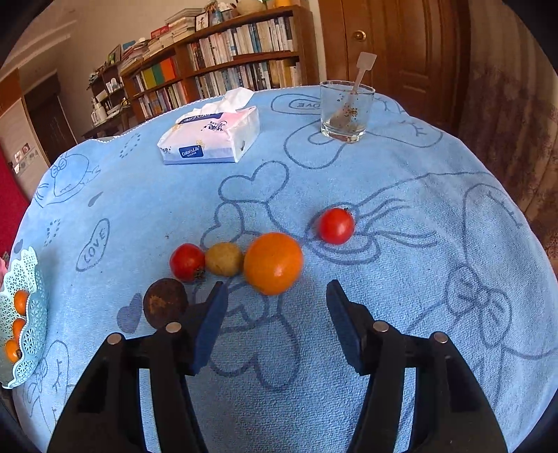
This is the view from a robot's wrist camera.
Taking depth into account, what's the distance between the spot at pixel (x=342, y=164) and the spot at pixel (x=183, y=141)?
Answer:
About 199 millimeters
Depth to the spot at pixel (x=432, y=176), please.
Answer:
About 189 millimeters
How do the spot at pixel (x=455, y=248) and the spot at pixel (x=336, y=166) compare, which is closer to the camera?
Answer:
The spot at pixel (x=455, y=248)
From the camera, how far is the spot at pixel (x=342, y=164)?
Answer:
About 221 millimeters
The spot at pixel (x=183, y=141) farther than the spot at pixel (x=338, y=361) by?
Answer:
About 134 millimeters
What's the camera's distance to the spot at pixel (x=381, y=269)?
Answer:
About 143 millimeters
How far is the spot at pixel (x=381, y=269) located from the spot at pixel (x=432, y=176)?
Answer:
About 139 millimeters
